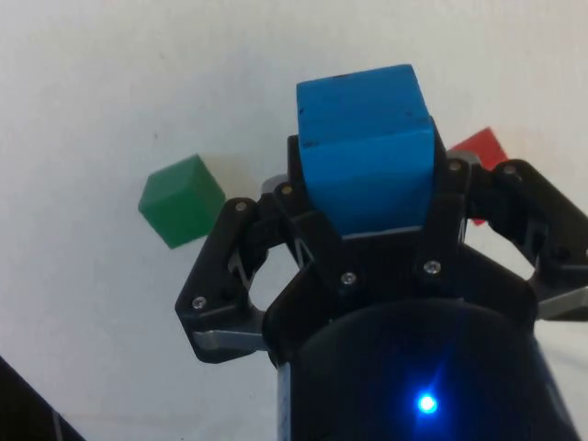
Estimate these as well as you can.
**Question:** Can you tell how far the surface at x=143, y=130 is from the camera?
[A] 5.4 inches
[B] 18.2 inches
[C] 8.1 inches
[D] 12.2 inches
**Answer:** B

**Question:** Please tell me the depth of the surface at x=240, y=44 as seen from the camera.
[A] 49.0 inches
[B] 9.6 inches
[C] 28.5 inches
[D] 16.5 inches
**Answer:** D

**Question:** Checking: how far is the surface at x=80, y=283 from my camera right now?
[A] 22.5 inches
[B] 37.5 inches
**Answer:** A

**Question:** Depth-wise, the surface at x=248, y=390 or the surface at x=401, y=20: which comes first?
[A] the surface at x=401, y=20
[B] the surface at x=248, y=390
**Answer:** A

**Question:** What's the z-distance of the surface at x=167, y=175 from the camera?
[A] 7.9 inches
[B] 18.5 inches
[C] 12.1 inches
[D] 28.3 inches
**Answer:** B

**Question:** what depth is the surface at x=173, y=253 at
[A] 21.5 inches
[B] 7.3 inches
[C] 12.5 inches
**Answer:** A

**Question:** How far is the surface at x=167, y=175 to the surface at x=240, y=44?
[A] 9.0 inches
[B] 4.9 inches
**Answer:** B

